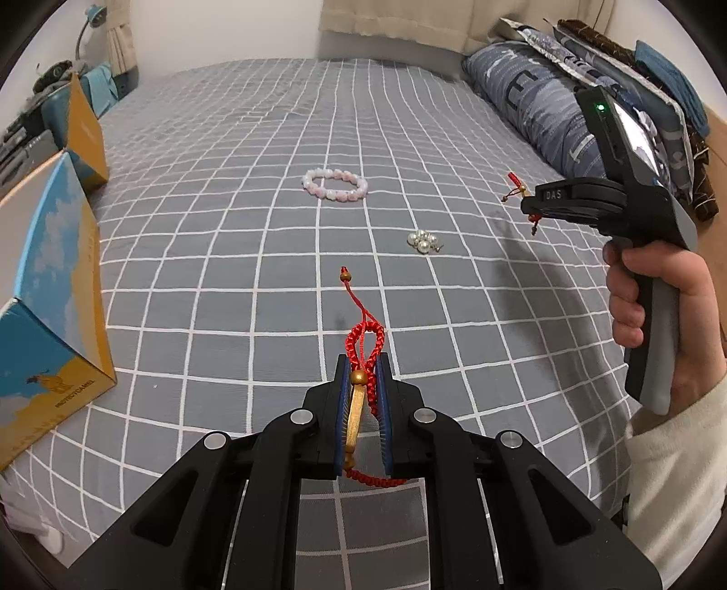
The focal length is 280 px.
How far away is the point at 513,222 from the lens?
1.052 feet

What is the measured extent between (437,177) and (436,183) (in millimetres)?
21

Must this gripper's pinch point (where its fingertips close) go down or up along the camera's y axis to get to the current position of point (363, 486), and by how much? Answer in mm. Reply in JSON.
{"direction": "down", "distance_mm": 73}

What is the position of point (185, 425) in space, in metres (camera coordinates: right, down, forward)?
(-0.114, 0.082, 0.141)

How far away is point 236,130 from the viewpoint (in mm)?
421

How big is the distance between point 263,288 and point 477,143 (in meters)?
0.58

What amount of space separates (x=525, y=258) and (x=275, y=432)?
0.31 meters

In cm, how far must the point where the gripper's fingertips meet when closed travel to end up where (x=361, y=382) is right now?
2.0

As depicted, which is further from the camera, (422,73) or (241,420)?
(422,73)

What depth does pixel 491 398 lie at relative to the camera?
179 mm

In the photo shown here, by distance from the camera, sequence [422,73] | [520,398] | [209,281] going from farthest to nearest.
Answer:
[422,73] > [209,281] > [520,398]

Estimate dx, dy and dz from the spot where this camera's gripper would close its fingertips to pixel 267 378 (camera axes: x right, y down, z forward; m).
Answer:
(-0.062, 0.018, 0.041)

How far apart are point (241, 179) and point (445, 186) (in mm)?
270

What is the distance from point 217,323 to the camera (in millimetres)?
188

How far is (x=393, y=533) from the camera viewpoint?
0.383 feet

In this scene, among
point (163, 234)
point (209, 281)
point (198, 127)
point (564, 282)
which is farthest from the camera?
point (198, 127)

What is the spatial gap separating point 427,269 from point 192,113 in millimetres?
708

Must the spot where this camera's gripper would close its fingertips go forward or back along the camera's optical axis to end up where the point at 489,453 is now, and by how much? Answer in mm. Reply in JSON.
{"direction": "back", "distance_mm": 68}

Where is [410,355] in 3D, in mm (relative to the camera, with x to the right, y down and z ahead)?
(34, 41, 193)

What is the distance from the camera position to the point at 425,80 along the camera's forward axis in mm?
753

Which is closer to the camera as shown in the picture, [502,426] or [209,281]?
[502,426]

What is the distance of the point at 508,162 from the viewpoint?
0.48m

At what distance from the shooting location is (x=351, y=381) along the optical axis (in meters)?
0.11

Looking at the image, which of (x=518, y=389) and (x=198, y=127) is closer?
(x=518, y=389)

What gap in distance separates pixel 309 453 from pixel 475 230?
0.970ft

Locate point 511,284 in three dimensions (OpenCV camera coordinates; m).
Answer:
(0.149, -0.014, 0.251)

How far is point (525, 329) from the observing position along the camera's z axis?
222mm
